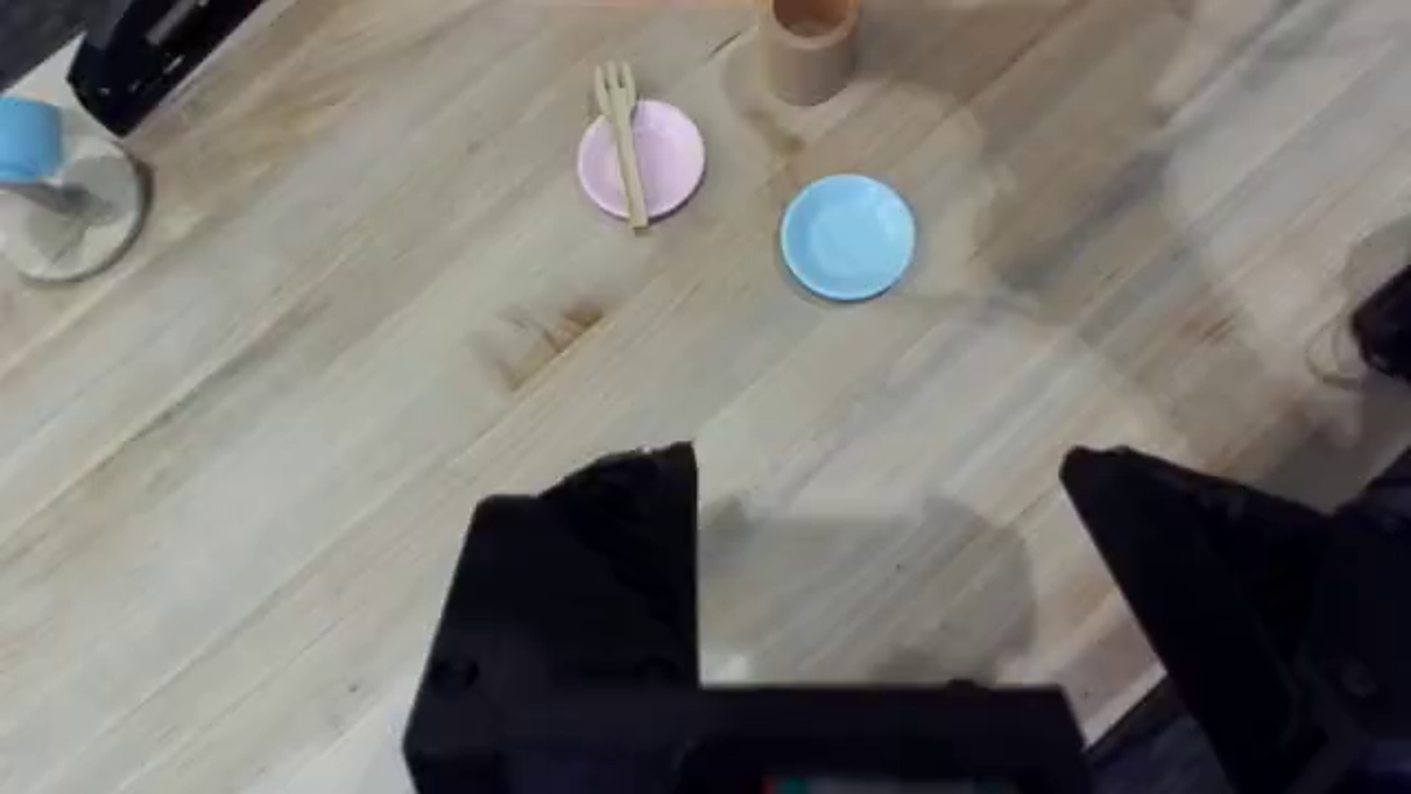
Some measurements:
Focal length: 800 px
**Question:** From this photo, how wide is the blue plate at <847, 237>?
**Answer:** Measured across, the blue plate at <847, 237> comes to 3.1 inches.

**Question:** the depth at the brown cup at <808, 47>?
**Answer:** The brown cup at <808, 47> appears at a camera distance of 17.8 inches.

